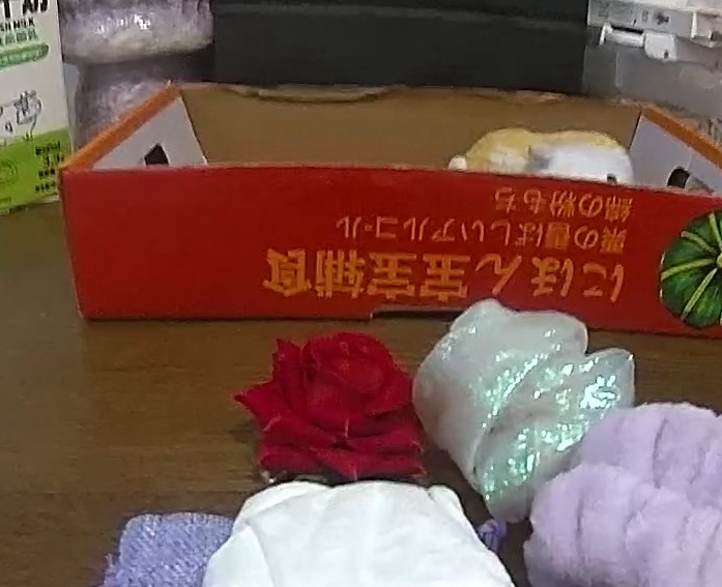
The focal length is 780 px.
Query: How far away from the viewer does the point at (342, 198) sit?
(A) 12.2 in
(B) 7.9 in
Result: A
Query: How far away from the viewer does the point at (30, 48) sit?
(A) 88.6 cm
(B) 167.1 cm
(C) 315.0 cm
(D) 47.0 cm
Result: D
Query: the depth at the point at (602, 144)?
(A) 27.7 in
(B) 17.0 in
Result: B
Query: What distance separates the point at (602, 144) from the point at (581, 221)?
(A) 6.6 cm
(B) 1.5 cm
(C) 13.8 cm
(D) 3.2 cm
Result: C
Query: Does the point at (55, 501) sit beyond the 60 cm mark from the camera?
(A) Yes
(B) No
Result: B
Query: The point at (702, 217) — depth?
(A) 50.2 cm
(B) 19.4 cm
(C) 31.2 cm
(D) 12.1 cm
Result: C
